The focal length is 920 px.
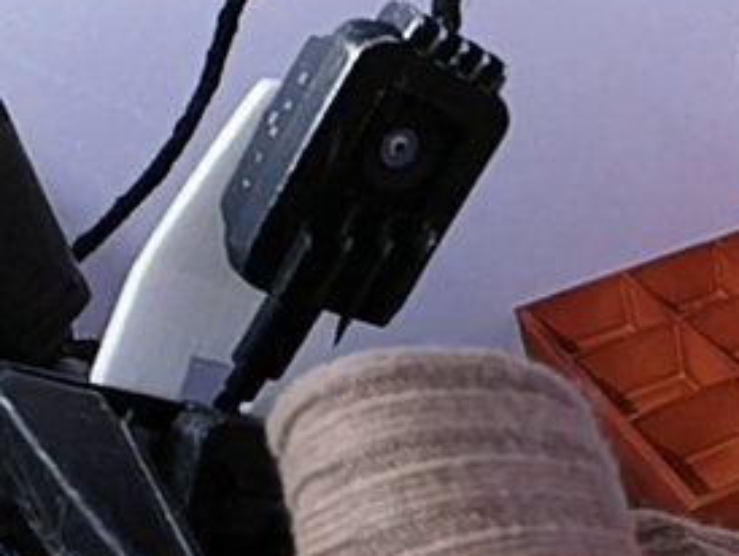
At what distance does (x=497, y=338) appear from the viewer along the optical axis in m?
0.683

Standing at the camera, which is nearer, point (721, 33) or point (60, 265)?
point (60, 265)

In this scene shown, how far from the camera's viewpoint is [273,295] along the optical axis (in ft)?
0.518

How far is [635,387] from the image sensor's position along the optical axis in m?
0.604

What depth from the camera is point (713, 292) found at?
0.673 m

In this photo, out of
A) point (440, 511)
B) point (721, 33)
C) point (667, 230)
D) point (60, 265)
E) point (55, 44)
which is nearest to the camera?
point (440, 511)

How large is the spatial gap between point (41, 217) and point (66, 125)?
37.6 centimetres

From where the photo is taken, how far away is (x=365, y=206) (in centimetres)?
15.6

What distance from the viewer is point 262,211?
0.495ft

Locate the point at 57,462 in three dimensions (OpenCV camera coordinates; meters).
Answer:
(-0.040, 0.022, 0.112)

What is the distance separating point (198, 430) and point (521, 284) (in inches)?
21.16

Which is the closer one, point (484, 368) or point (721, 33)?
point (484, 368)

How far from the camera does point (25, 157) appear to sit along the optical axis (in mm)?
220

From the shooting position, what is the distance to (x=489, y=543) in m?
0.068

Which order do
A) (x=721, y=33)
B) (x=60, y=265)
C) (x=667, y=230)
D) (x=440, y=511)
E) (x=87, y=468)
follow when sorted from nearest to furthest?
(x=440, y=511)
(x=87, y=468)
(x=60, y=265)
(x=721, y=33)
(x=667, y=230)

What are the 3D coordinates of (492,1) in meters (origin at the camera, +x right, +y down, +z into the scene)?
(0.076, -0.185, 0.592)

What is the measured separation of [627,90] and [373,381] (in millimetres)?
604

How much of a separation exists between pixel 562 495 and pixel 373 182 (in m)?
0.090

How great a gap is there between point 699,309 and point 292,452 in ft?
1.877

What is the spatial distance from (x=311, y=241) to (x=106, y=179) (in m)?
0.467

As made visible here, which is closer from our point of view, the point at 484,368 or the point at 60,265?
the point at 484,368

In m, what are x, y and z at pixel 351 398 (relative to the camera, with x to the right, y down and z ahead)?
(-0.001, 0.010, 0.075)

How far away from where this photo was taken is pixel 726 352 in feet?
1.840
